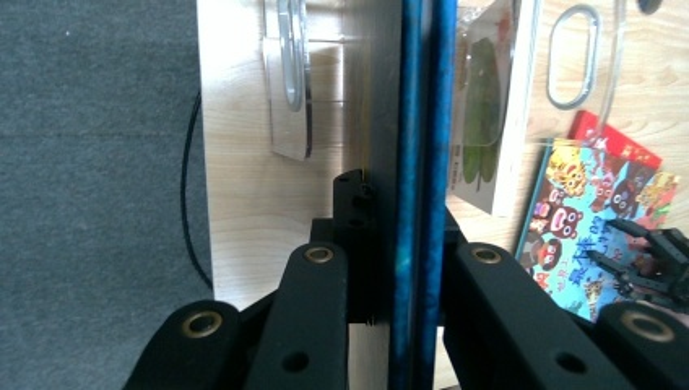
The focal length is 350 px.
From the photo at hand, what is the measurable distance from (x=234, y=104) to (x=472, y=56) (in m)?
0.226

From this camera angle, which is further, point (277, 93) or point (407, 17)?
point (277, 93)

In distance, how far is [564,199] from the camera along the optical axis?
17.50 inches

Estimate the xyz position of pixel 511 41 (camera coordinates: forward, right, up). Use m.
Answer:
(0.261, 0.124, 0.114)

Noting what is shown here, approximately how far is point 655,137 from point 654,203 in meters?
0.097

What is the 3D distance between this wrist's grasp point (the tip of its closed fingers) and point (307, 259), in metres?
0.041

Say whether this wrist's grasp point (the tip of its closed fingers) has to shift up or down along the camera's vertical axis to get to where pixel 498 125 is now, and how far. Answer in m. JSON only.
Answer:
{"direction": "up", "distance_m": 0.055}

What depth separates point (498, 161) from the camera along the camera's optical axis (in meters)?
0.271

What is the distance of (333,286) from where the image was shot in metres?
0.067

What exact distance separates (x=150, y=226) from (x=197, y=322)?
38.69 inches

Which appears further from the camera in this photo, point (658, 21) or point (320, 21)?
point (658, 21)

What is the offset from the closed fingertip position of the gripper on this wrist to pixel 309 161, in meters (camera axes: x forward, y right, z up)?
(0.239, -0.044, 0.035)

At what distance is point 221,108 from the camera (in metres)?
0.316

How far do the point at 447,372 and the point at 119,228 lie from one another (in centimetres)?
84.5

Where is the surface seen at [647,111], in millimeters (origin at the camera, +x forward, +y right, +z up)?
(493, 427, 118)

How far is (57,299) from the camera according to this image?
883mm

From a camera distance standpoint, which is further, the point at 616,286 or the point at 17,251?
the point at 17,251

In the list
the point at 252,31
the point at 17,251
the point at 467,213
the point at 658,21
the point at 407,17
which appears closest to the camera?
the point at 407,17

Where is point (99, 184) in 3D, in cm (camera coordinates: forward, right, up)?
(86.2, -60.2, 2.6)

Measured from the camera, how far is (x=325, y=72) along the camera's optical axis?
34.0 cm

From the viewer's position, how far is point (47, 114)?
2.641 feet

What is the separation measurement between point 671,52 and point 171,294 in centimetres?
115.0

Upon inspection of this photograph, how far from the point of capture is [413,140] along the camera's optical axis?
0.064 meters

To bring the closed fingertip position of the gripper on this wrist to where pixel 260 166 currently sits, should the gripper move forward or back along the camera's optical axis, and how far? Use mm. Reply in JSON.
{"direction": "forward", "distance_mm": 225}

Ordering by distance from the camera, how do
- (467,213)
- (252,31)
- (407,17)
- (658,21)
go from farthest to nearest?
(658,21), (467,213), (252,31), (407,17)

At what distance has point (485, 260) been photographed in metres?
0.076

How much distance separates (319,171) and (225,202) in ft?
0.313
